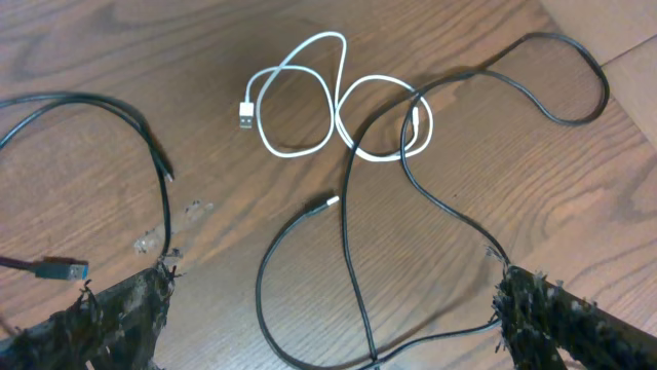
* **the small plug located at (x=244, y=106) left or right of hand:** Left
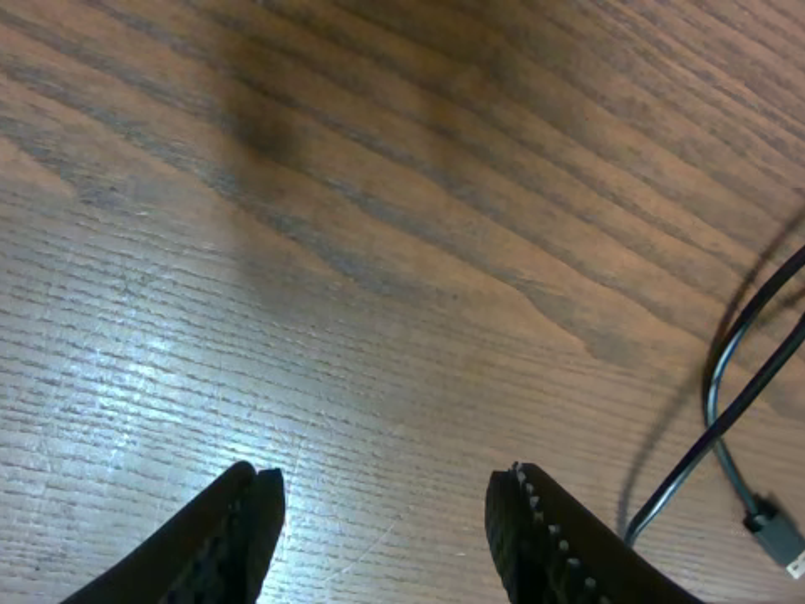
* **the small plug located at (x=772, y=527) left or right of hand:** Right
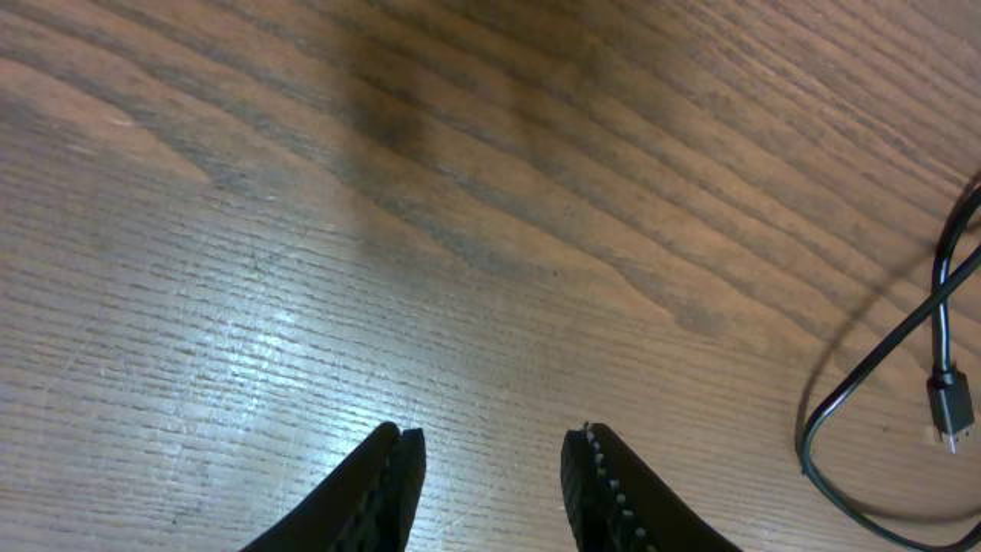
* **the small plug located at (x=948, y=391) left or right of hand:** Right
